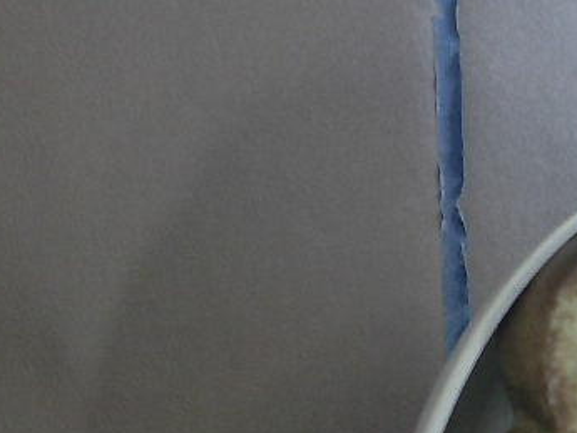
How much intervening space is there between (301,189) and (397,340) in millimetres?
53

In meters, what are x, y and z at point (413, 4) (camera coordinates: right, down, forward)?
(0.038, -0.064, 0.231)

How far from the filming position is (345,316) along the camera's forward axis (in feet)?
0.713

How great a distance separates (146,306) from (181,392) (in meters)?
0.023

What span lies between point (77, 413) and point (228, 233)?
0.186ft

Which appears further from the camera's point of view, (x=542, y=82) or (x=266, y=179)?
(x=542, y=82)

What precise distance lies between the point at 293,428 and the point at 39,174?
0.304 ft

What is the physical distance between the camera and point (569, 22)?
25.9 centimetres

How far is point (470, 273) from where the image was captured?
9.33 inches

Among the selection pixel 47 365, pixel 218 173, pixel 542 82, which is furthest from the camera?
pixel 542 82

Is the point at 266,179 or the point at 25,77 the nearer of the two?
the point at 25,77

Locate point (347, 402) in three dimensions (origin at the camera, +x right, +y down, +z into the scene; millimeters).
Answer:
(16, 52, 217)

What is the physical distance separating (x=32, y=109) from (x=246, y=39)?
58mm

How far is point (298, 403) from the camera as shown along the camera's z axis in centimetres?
21.0

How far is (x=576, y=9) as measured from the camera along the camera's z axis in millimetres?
261

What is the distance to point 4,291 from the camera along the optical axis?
17.9 centimetres

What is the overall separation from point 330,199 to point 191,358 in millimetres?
57

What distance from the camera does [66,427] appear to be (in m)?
0.184

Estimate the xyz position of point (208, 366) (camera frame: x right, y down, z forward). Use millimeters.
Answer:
(-20, 38, 199)

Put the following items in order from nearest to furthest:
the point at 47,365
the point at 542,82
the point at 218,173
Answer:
the point at 47,365 → the point at 218,173 → the point at 542,82

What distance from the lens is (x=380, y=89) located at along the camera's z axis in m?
0.225

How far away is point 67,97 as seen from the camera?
0.612 feet
